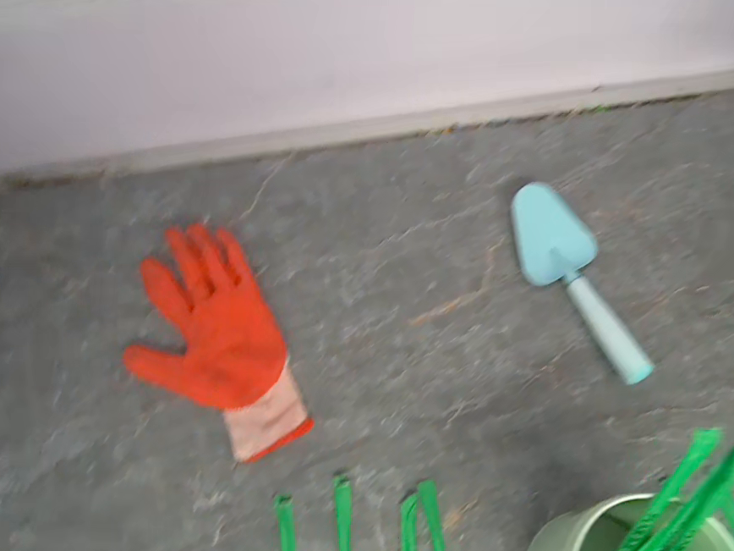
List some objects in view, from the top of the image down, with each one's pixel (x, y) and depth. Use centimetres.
light blue trowel: [553, 244]; 54.7 cm
orange glove: [234, 361]; 51.5 cm

